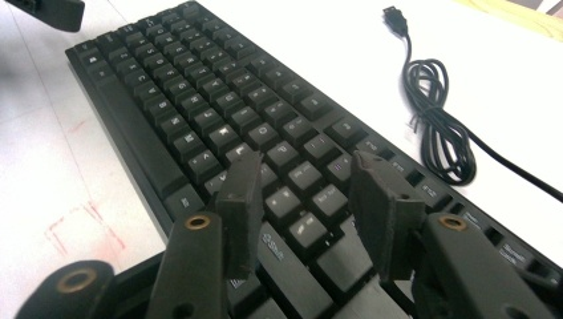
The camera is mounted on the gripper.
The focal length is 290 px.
Question: Which is nearer to us in this shot, pixel (271, 265) or pixel (238, 20)?
Answer: pixel (271, 265)

Question: Depth order question: does pixel (125, 68) come after pixel (61, 40) going away from the camera? Return a boolean.
Answer: False

Question: depth of pixel (71, 39)
Measure in centimetres.
Answer: 28.0

